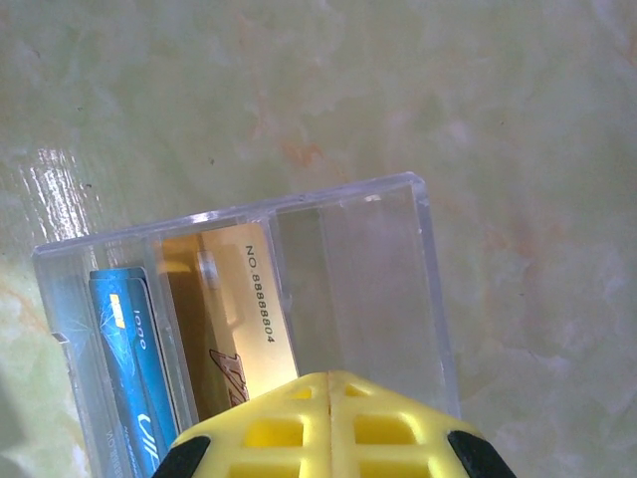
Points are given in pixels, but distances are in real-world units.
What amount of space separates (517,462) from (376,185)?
0.404 feet

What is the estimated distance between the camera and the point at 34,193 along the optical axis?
146mm

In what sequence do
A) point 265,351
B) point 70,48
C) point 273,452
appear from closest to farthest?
point 273,452 → point 265,351 → point 70,48

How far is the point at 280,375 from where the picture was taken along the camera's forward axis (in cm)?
9.5

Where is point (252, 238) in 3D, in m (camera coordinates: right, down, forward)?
(-0.016, 0.000, 0.092)

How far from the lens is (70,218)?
14.6 cm

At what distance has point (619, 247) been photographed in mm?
146

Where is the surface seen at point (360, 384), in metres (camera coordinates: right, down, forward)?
(0.008, 0.031, 0.082)

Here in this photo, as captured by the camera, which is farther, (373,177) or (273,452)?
(373,177)

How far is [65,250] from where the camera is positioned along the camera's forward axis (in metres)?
0.14

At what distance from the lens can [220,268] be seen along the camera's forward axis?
0.335ft

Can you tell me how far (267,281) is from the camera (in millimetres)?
91

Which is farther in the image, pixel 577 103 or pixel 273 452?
pixel 577 103

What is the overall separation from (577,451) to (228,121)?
0.19 meters

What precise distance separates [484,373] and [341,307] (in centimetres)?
6.2

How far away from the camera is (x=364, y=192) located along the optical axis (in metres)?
0.14

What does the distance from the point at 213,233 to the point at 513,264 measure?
0.11 meters

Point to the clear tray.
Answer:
[398,260]
